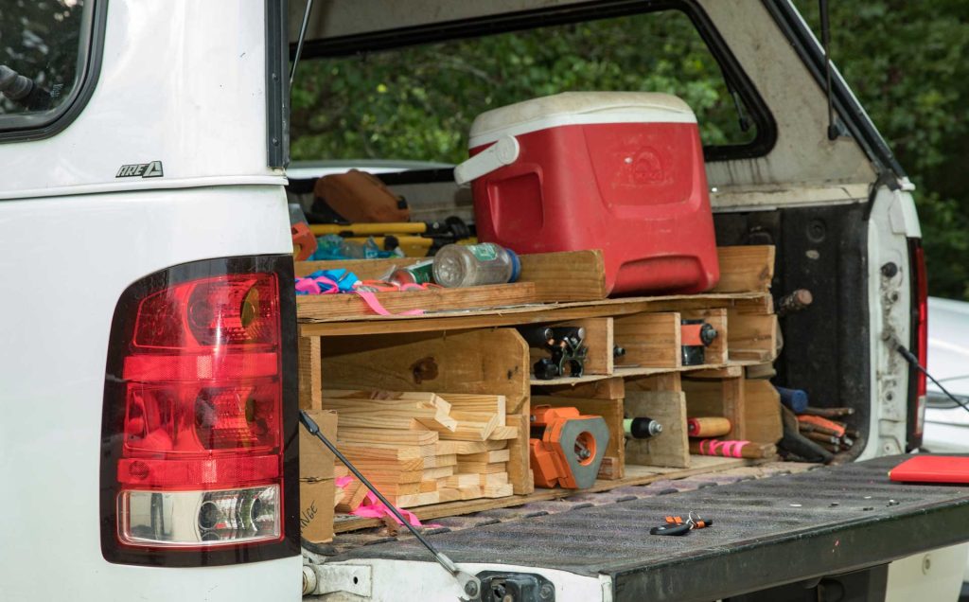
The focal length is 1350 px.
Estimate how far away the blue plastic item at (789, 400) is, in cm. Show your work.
Edges: (779, 398), (808, 398)
True size parallel to the image plane: about 8.4 cm
Size in pixels = 808 - 779 = 29 px
Depth = focal length * true size / size in pixels = 1350 * 8.4 / 29 = 391.0 cm
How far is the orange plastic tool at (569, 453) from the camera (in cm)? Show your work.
Edges: (569, 406), (569, 489)
True size parallel to the image plane: about 20.7 cm
Size in pixels = 489 - 406 = 83 px
Depth = focal length * true size / size in pixels = 1350 * 20.7 / 83 = 336.7 cm
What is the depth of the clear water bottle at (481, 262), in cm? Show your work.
Edges: (432, 267), (520, 263)
True size parallel to the image plane: about 23.5 cm
Size in pixels = sqrt((520 - 432)^2 + (267 - 263)^2) = 88 px
Depth = focal length * true size / size in pixels = 1350 * 23.5 / 88 = 360.5 cm
